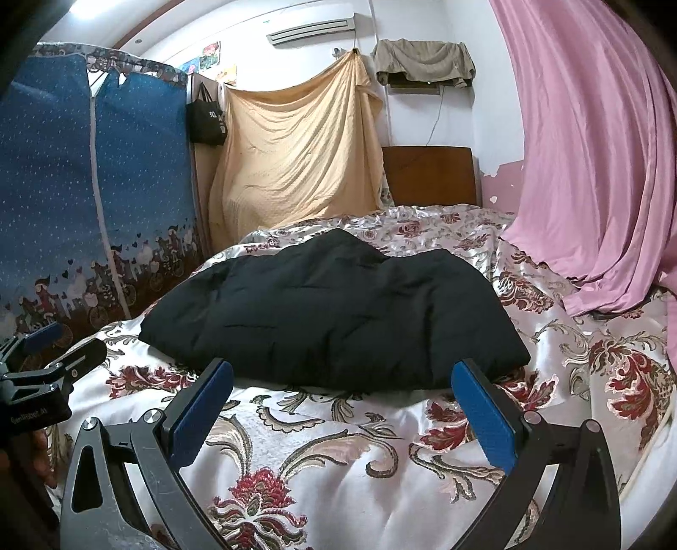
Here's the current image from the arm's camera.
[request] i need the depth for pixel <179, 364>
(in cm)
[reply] 31.2cm
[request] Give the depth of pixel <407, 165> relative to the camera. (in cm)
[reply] 175.8cm
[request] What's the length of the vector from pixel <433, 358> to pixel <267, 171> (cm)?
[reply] 160.8cm
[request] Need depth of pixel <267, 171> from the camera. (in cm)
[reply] 152.0cm
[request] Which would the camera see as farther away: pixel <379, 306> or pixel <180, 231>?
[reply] Pixel <180, 231>
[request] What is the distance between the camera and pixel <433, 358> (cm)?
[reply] 25.0cm
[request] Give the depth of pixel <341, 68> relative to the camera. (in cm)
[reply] 151.6cm
